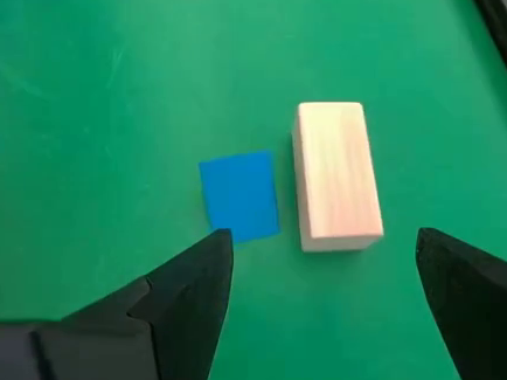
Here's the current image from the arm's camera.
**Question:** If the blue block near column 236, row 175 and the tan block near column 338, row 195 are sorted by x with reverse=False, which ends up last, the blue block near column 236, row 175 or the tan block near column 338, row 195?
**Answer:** the tan block

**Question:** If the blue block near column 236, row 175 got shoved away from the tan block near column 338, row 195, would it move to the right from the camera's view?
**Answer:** no

